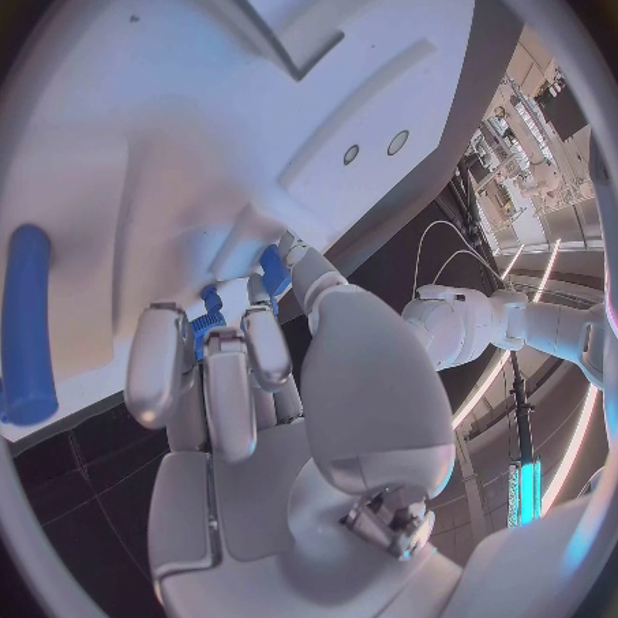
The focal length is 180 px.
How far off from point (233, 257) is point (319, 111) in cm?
8.4

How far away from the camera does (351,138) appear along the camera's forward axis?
0.085m

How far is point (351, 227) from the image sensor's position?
226 millimetres

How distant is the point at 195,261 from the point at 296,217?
7.4 cm

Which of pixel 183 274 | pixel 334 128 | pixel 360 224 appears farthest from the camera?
pixel 360 224

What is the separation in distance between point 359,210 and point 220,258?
153 mm

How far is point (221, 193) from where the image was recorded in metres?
0.074

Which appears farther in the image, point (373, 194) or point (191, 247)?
point (373, 194)

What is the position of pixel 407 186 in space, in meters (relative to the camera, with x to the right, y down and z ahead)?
(0.145, -0.146, 0.227)

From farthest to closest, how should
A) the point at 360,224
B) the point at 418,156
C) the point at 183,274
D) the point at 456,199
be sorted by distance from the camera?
the point at 456,199 → the point at 360,224 → the point at 418,156 → the point at 183,274

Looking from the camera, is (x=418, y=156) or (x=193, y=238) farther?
(x=418, y=156)

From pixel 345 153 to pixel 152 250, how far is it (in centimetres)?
11.2

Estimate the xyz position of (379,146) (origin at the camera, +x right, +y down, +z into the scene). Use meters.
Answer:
(0.050, -0.092, 0.105)

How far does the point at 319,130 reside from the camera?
3.05 inches

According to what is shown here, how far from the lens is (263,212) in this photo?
10.1 cm

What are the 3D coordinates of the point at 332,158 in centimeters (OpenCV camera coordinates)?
(1.3, -6.9, 9.3)

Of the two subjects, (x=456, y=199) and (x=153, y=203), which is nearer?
(x=153, y=203)

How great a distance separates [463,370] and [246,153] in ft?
4.642

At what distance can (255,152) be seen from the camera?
2.68 inches

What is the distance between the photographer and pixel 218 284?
5.38 inches

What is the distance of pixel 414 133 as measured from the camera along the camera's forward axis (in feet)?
0.360

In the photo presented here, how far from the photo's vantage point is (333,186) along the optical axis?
119mm

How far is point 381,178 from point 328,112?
103 mm
